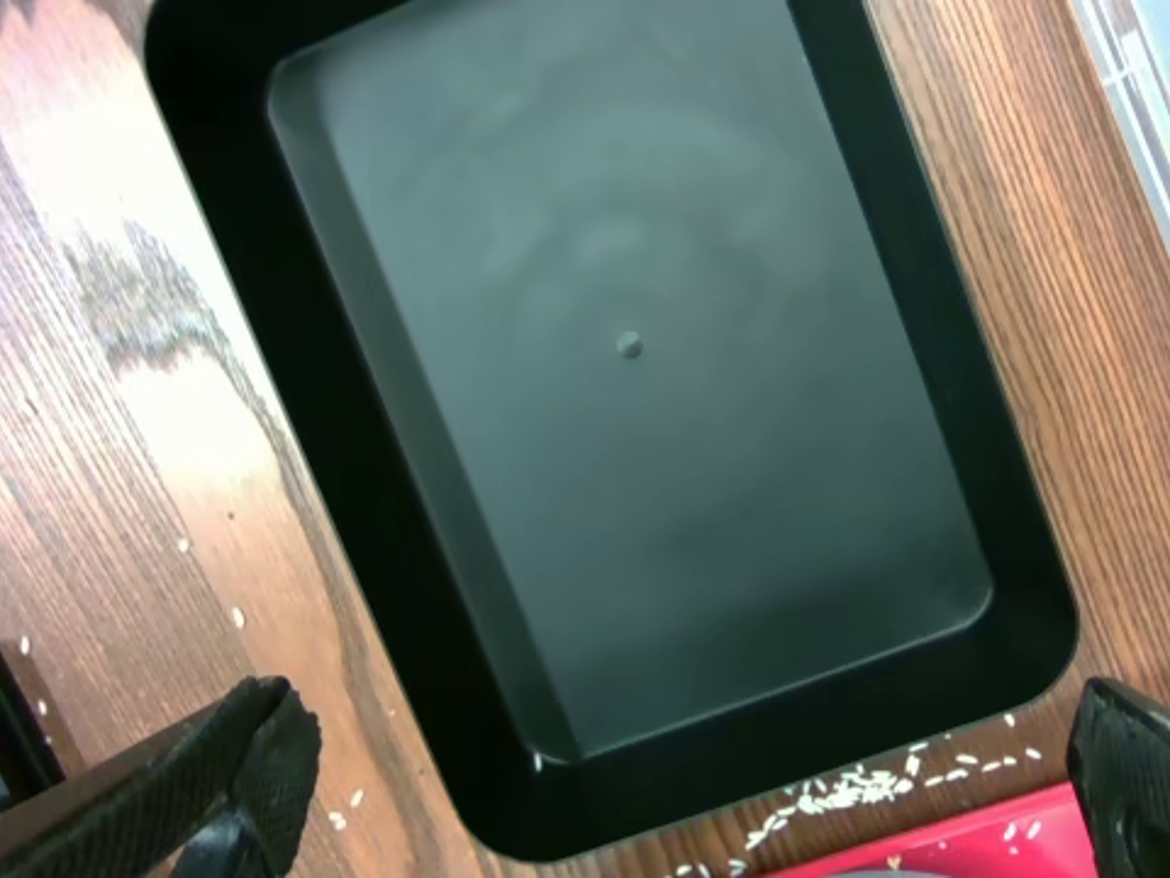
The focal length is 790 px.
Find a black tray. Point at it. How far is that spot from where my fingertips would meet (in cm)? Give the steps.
Where the fingertips would meet: at (686, 720), depth ≈ 9.5 cm
Black tray: at (576, 223), depth ≈ 25.4 cm
Forward = object depth - fingertip depth = 25.4 - 9.5 = 15.9 cm
Right of the fingertips ≈ -3.7 cm
Down from the fingertips ≈ -10.3 cm
Total distance = √(forward² + right² + down²) = √(15.9² + (-3.7)² + (-10.3)²) = 19.3 cm
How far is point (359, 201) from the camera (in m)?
0.256
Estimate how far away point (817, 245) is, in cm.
25.1
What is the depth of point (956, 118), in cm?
24.6
